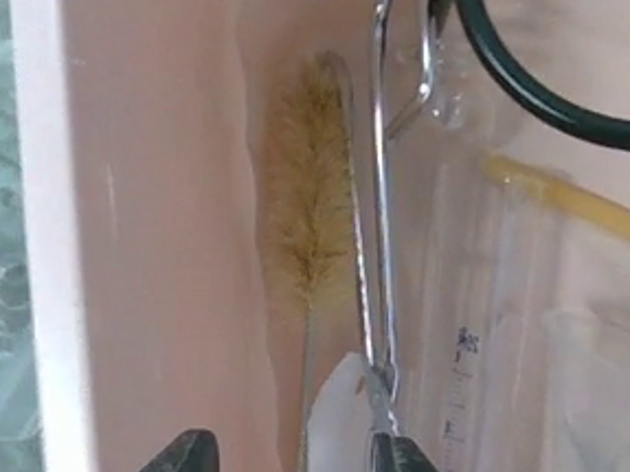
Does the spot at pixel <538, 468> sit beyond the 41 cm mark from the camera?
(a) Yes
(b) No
b
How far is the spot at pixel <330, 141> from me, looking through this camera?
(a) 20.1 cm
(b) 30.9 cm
b
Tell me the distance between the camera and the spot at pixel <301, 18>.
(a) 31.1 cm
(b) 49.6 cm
a
